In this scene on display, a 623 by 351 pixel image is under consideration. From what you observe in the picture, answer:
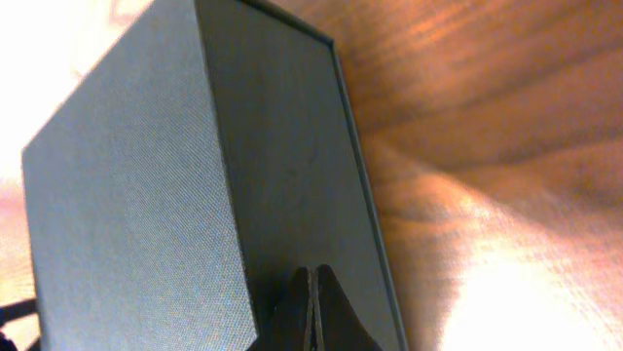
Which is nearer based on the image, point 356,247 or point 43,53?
point 356,247

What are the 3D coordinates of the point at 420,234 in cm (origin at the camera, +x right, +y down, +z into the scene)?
(4.9, 2.7, 14.0)

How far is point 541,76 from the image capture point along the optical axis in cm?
11.2

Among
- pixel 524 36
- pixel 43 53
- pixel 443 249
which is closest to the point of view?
pixel 524 36

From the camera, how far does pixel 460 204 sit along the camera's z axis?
0.425ft

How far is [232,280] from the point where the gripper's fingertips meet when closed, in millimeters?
23

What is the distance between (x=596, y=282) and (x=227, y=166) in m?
0.13

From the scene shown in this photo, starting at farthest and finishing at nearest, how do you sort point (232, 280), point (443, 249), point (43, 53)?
point (43, 53), point (443, 249), point (232, 280)

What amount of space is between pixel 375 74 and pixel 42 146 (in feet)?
0.60

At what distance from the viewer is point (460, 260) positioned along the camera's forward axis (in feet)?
0.43

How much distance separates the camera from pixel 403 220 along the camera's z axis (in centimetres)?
14.4

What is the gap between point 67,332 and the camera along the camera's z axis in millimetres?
165

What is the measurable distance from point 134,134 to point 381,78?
4.19 inches

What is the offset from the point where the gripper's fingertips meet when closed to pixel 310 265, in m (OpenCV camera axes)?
(0.001, -0.004, 0.010)

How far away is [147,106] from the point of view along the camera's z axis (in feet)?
0.35

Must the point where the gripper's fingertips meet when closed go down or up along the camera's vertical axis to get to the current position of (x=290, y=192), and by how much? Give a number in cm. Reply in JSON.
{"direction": "up", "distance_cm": 2.9}

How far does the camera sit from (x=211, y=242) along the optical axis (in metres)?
0.09

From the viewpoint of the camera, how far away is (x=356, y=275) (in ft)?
0.41

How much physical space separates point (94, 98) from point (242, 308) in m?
0.11

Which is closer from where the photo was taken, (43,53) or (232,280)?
(232,280)

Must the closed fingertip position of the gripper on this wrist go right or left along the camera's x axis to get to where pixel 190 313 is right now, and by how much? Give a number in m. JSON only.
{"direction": "left", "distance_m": 0.037}

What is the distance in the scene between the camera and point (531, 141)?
0.11m

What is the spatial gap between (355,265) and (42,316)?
19.8cm

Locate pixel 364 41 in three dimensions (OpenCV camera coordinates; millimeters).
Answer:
(27, -64, 151)

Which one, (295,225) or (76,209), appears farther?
(76,209)

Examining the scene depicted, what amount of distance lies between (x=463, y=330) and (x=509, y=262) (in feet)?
0.12

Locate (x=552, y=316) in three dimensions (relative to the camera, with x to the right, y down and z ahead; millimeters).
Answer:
(88, 52, 113)
